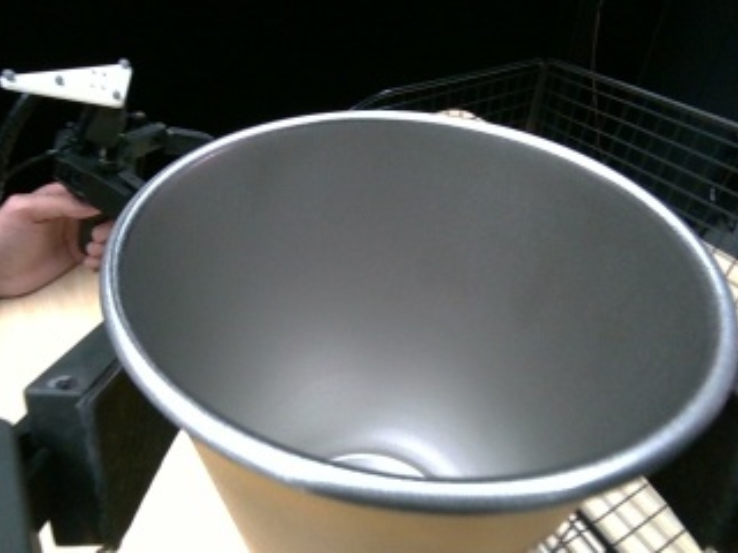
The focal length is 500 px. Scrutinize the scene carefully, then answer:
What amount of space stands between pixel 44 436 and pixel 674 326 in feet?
0.29

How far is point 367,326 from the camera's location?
0.457ft

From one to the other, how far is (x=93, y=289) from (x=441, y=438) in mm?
384

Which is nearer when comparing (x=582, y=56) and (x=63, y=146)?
(x=63, y=146)

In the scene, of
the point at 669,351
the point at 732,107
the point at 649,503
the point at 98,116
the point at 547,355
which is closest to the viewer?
the point at 669,351

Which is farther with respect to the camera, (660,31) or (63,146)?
(660,31)

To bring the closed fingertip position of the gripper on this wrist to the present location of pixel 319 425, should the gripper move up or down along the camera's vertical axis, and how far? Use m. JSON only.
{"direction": "down", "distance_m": 0.037}

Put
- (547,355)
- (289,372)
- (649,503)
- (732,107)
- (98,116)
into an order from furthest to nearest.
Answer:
1. (732,107)
2. (98,116)
3. (649,503)
4. (289,372)
5. (547,355)

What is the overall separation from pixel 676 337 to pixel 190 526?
0.28m

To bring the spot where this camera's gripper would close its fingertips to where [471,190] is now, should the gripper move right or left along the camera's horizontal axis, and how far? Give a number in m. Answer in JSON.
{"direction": "right", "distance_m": 0.020}

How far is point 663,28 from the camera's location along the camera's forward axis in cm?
145.9

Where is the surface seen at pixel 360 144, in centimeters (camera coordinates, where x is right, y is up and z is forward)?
(-0.2, 2.9, 10.9)

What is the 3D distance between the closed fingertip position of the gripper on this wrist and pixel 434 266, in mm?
22

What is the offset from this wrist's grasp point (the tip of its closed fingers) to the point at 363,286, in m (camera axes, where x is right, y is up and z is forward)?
(-0.003, 0.004, 0.020)

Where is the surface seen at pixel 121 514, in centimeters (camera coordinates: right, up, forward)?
(-3.6, -3.5, 7.1)

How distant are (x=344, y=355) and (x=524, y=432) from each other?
0.171ft

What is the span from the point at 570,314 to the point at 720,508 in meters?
0.04

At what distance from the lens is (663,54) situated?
148.4cm

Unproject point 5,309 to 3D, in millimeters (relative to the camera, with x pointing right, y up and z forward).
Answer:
(-308, -28, 404)

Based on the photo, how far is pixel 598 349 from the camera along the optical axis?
0.09 metres

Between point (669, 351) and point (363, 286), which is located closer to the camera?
point (669, 351)

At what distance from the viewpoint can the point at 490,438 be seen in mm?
127

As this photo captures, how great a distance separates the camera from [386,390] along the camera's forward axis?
0.490 ft

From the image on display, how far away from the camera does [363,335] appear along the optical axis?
140 mm

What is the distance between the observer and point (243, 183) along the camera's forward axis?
9.6cm

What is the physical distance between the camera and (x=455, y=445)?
0.462 ft

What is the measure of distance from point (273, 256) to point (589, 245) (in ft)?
0.21
